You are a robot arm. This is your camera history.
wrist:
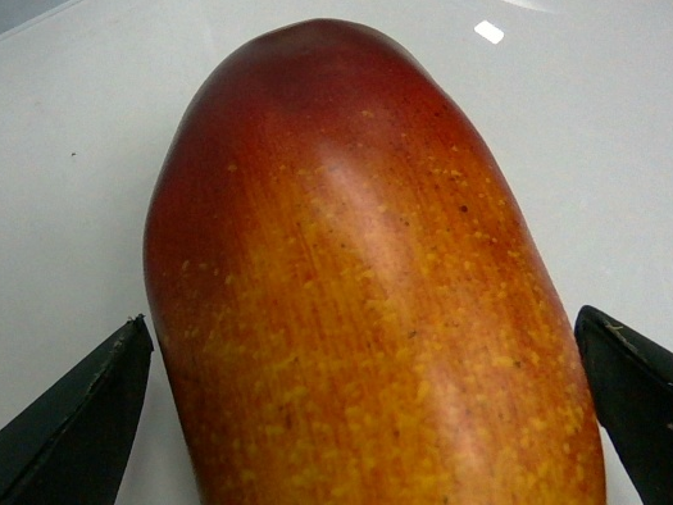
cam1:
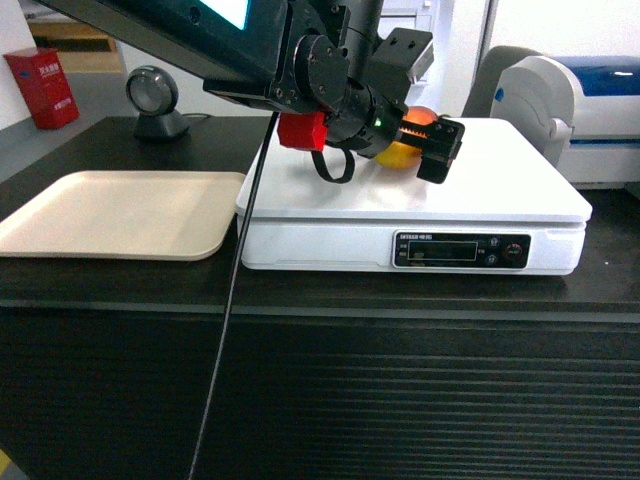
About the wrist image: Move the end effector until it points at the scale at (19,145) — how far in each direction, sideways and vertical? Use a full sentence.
The sideways and vertical offset from the gripper's axis to the scale at (19,145) is 9.7 centimeters to the left and 0.8 centimeters up.
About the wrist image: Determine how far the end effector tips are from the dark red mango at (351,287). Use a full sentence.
The straight-line distance between the gripper tips and the dark red mango at (351,287) is 4.1 centimeters.
